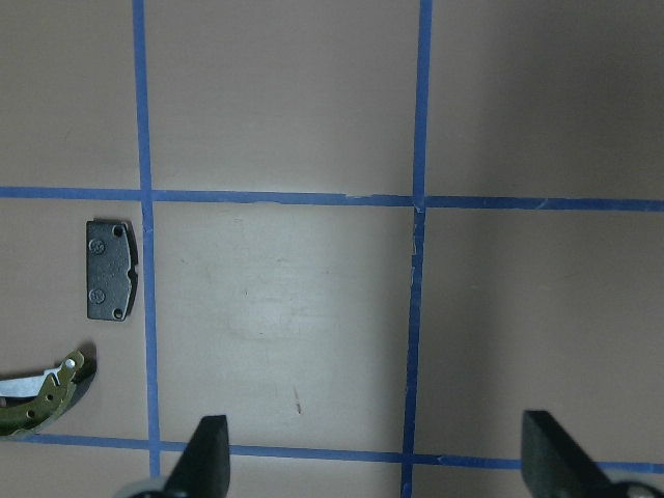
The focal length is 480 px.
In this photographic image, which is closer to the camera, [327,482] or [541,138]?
[541,138]

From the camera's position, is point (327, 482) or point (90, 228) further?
point (327, 482)

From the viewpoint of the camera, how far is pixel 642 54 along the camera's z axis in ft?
1.264

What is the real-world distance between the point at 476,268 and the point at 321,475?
0.242 meters

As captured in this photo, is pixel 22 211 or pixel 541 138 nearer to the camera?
pixel 541 138

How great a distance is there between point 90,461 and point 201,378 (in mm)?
143

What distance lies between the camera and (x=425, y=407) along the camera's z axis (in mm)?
438

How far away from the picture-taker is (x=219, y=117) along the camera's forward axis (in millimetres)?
412

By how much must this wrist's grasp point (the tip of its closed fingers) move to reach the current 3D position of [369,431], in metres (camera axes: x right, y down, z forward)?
(0.020, 0.109, 0.284)

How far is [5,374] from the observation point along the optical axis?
0.458 metres

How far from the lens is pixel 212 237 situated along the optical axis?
1.402ft

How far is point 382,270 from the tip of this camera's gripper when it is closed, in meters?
0.267

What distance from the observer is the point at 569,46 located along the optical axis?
1.272 feet

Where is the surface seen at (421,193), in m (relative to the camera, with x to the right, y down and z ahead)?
(0.074, -0.049, 0.411)

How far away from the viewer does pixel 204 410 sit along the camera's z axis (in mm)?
451

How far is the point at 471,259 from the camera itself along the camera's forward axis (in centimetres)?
41.7

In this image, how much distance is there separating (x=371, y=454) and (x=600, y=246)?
0.275 meters

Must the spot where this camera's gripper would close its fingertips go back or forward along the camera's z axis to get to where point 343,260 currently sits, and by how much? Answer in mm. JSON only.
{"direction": "forward", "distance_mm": 263}

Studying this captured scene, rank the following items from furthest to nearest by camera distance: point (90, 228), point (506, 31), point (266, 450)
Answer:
point (266, 450), point (90, 228), point (506, 31)

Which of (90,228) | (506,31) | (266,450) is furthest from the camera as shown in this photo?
(266,450)

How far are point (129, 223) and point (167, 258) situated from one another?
4.6 cm

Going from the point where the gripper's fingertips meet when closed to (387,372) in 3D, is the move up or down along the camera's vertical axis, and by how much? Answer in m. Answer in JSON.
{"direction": "down", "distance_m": 0.053}

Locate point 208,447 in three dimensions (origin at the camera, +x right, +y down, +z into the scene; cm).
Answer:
(-3.3, 5.1, 12.5)

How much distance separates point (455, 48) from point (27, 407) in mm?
493

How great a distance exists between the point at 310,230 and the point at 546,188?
203 millimetres

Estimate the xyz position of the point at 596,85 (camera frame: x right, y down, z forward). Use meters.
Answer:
(0.213, -0.135, 0.391)

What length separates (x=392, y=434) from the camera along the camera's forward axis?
443 millimetres
